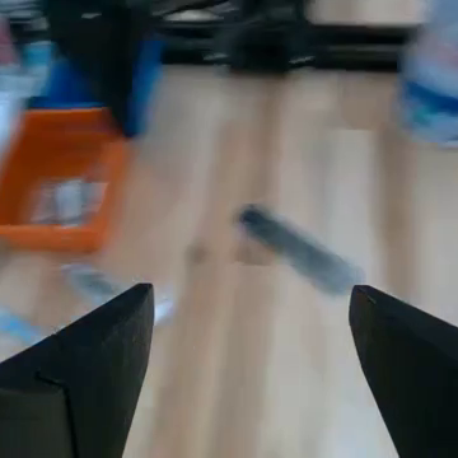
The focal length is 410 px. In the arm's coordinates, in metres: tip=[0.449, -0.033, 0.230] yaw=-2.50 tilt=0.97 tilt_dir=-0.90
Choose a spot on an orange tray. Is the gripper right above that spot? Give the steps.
Orange tray: pixel (68, 146)
Going straight down, the gripper lands at: (239, 438)
Offset right in the picture ≈ -0.183 m
Offset up in the picture ≈ 0.294 m
Picture right, in the arm's axes = (cos(yaw), sin(yaw)) = (cos(-2.50), sin(-2.50)) = (-0.801, -0.598)
Picture up, in the arm's axes = (-sin(yaw), cos(yaw)) = (0.598, -0.801)
Move = offset right × picture right + offset up × picture up = -0.183 × (-0.801, -0.598) + 0.294 × (0.598, -0.801) = (0.322, -0.126) m
Target = tip + move = (0.449, -0.033) + (0.322, -0.126) = (0.771, -0.159) m
Distance to move = √(0.322² + (-0.126)²) = 0.346 m
Lined up (within 0.02 m)? 0.346 ≥ 0.02, so no
